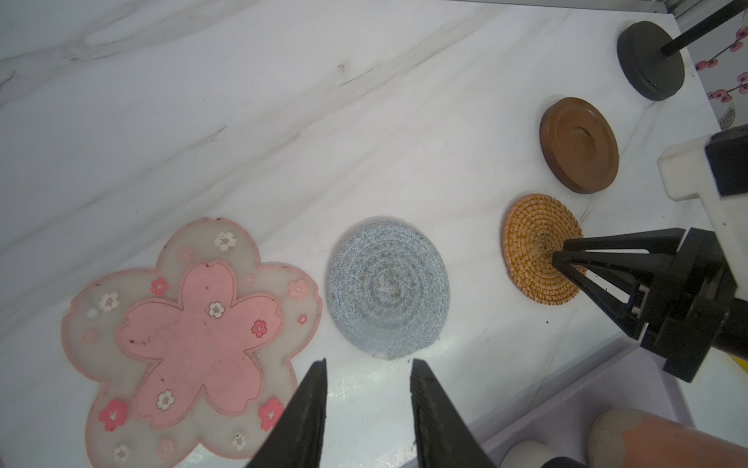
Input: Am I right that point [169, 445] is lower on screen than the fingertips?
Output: Yes.
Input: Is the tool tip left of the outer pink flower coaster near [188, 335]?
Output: No.
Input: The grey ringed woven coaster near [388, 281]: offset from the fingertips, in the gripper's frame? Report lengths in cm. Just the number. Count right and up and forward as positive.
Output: 1.4, -4.7, 11.3
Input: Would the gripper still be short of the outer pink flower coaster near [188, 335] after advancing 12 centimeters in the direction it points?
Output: No.
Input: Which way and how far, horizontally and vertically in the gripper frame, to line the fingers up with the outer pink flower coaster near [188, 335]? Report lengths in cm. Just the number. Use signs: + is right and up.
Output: -12.3, -5.2
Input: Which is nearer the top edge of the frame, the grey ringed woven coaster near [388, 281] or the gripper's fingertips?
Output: The grey ringed woven coaster near [388, 281].
